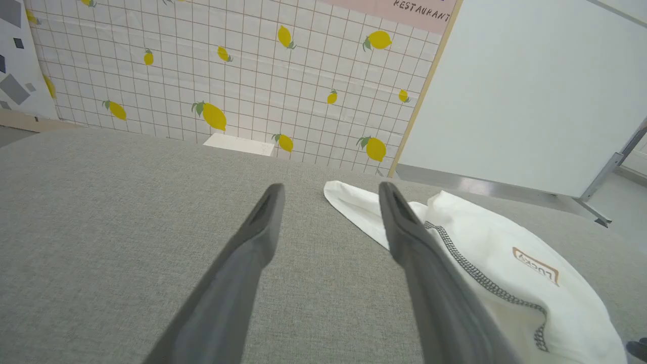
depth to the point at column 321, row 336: 18 centimeters
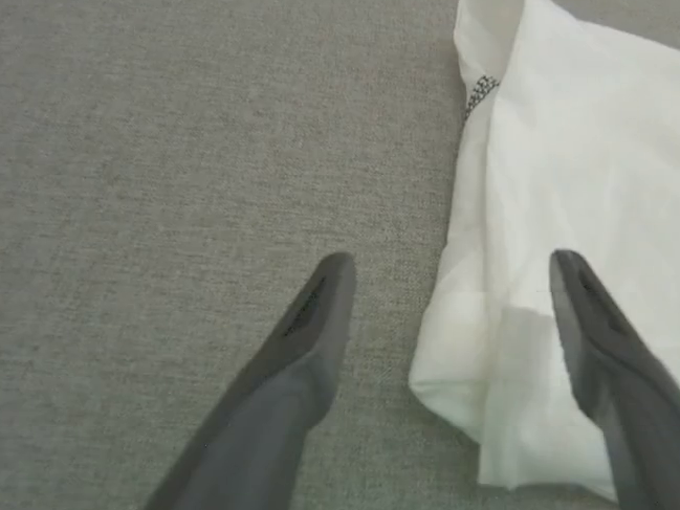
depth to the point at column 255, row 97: 20 centimeters
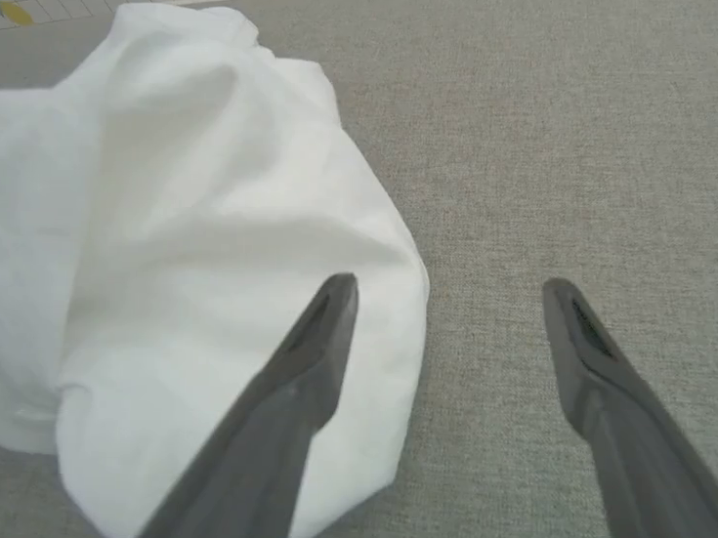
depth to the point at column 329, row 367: 9 centimeters
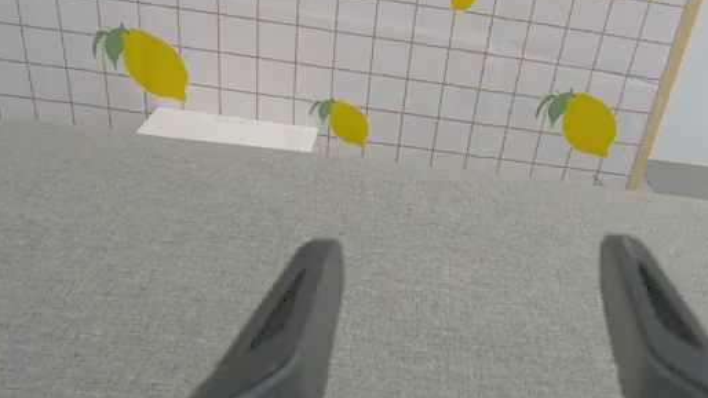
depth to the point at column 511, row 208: 39 centimeters
